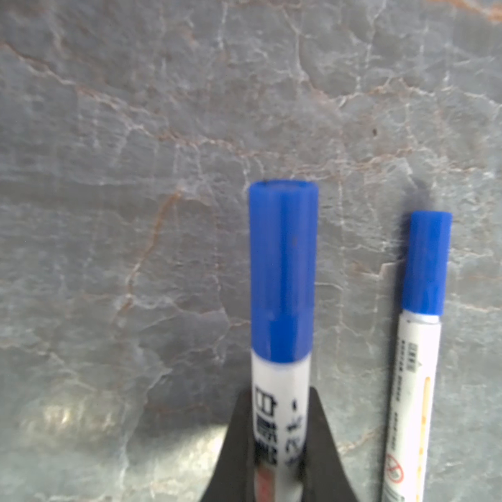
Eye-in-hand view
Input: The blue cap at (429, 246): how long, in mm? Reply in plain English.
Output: close to 34 mm
